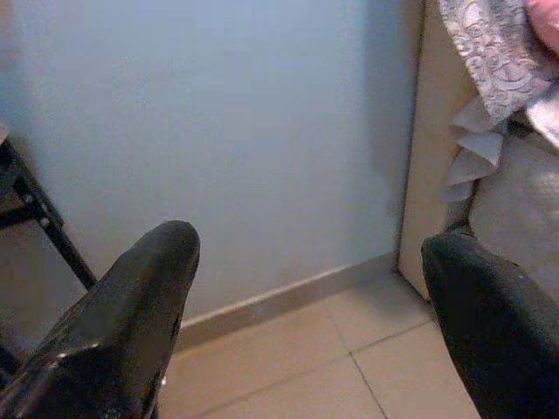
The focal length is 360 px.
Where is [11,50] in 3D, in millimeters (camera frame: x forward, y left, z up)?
(485, 375, 223)

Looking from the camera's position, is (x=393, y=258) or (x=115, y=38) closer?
(x=115, y=38)

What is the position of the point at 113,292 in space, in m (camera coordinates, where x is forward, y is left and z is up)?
(0.065, 0.031, -0.015)

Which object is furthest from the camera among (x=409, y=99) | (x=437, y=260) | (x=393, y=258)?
(x=393, y=258)

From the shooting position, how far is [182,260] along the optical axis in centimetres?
8.5

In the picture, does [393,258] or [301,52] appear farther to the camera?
[393,258]

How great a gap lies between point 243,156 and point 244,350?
0.493 m

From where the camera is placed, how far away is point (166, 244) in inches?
3.25

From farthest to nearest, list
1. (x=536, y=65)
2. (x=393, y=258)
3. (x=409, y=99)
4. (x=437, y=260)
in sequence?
(x=393, y=258) > (x=409, y=99) > (x=536, y=65) > (x=437, y=260)

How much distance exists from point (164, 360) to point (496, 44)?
23.13 inches

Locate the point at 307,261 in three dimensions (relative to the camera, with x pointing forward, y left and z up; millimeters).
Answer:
(919, -63, -130)

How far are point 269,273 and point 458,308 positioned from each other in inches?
32.95

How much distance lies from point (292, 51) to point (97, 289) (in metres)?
0.619

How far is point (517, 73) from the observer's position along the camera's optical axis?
1.633 ft

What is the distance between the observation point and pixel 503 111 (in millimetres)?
503

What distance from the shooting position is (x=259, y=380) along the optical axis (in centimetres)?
83.0

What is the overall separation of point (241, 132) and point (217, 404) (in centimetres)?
61.1

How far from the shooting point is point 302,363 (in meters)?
0.848

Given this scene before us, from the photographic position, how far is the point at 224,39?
1.862 ft

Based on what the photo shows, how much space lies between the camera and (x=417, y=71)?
2.320 feet

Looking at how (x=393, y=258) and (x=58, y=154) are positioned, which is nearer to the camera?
(x=58, y=154)

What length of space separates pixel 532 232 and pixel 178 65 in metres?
0.645

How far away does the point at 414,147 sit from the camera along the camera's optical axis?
800mm
